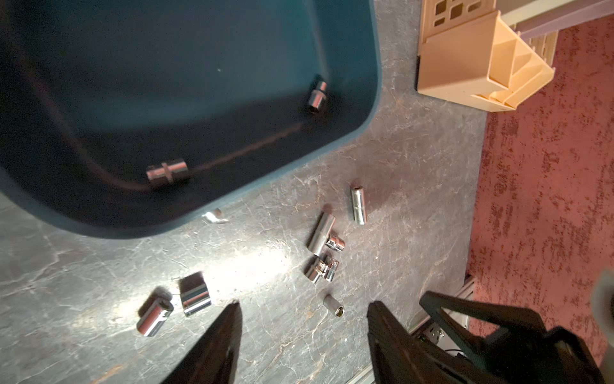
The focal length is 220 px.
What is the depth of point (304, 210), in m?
0.254
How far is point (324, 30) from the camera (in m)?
0.218
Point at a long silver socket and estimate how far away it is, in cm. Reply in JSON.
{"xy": [357, 191], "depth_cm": 28.2}
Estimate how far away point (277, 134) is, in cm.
21.4
